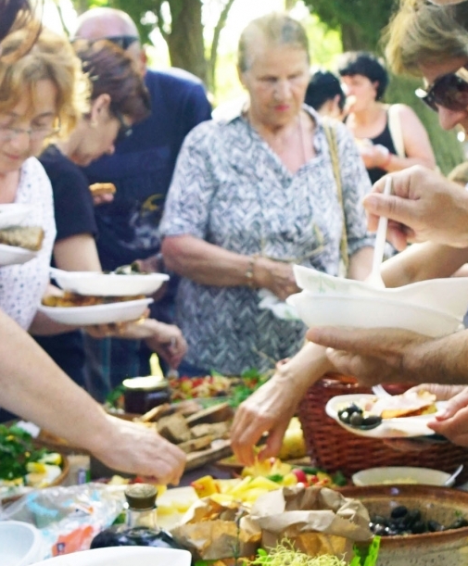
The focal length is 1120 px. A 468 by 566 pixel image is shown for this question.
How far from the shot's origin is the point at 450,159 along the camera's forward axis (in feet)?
32.0

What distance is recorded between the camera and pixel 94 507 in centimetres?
228

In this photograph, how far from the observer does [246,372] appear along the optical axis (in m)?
3.68

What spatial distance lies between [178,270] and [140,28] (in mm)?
9416

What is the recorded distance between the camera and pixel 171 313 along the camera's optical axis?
4903 millimetres

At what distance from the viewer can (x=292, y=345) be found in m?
4.48

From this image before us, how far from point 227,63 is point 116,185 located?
2112 cm

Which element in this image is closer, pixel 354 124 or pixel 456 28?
pixel 456 28

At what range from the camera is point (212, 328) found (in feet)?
15.0

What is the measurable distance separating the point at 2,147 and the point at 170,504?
1422mm

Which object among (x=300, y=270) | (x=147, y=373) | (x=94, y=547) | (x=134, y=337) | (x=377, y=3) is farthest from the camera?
(x=377, y=3)

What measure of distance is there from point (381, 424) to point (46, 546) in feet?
3.39

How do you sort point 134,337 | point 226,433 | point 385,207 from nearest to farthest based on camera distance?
point 385,207 → point 226,433 → point 134,337

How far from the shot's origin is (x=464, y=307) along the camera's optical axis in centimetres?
205

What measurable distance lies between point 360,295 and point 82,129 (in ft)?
8.97

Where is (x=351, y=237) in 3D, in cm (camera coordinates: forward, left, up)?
(467, -48, 18)

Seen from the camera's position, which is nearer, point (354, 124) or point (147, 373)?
point (147, 373)

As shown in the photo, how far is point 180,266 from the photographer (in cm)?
447

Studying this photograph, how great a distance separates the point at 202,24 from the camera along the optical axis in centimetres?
1371

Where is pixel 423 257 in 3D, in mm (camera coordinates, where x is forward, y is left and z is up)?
(2962, -490, 63)

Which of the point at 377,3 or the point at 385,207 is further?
the point at 377,3

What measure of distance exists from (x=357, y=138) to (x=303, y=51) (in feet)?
7.74

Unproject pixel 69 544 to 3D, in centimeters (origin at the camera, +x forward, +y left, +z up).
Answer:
(198, 29, -47)
